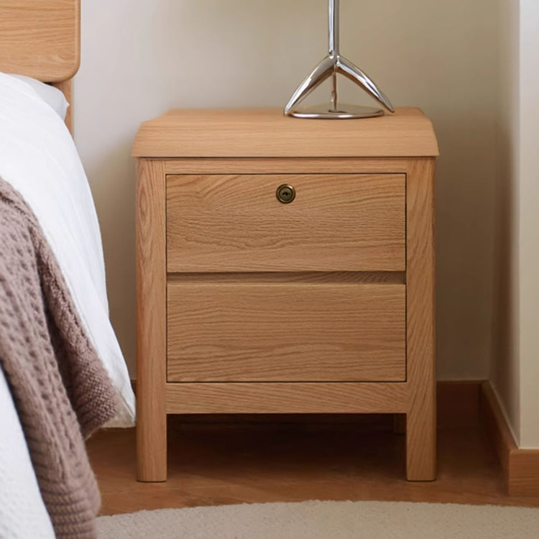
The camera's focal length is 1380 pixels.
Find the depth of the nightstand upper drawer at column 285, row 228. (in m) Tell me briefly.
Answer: The depth is 2.11 m.
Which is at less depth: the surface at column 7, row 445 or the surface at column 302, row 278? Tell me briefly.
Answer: Pretty sure it's the surface at column 7, row 445.
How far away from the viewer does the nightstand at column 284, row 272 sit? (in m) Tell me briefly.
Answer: The nightstand at column 284, row 272 sits about 2.13 m away.
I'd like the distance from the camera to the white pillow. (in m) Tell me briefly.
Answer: Somewhere near 2.11 m.
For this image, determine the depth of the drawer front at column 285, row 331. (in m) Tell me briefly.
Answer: About 2.13 m.
